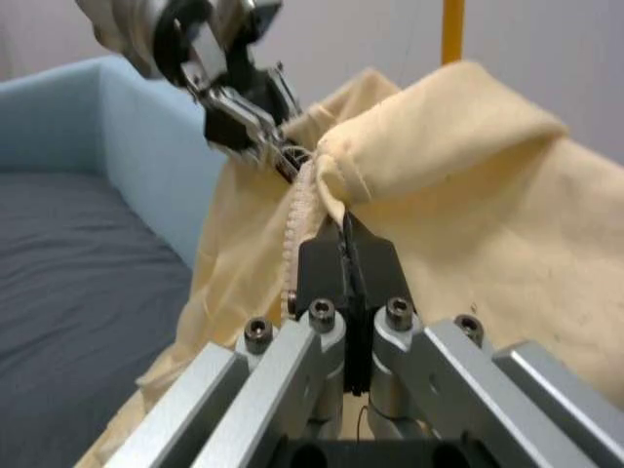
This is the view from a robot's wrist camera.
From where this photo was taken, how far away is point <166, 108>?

Point <166, 108> sits about 1.054 m away.

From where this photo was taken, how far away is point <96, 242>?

Point <96, 242> sits about 0.945 m away.

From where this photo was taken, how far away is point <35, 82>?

Point <35, 82> sits about 1.122 m away.

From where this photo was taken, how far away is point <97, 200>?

Point <97, 200> sits about 1.136 m away.

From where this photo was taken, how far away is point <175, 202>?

Point <175, 202> sits about 1.083 m away.

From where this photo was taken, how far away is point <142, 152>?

Point <142, 152> sits about 1.158 m away.

